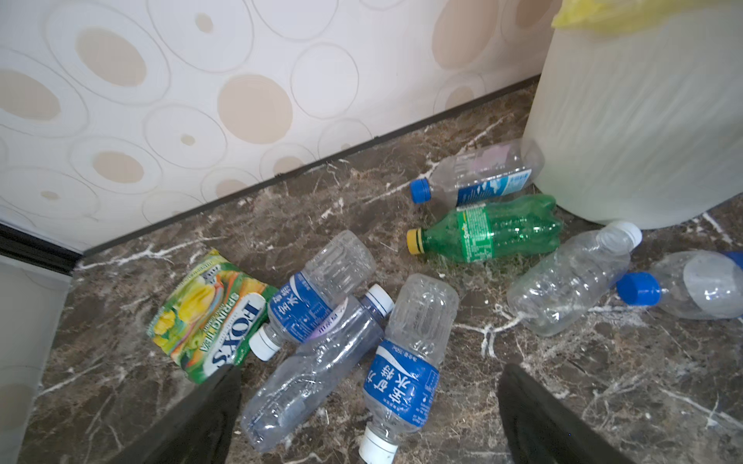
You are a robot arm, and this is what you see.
Suppose the bin at <643, 120> and a cup placed at the exact middle of the image trade positions. Which way does the bin at <643, 120> travel, left or right?
Answer:
Left.
Does the green bottle at <490, 229> come after or before the image centre in a right-to-left scan?
Answer:
Before.
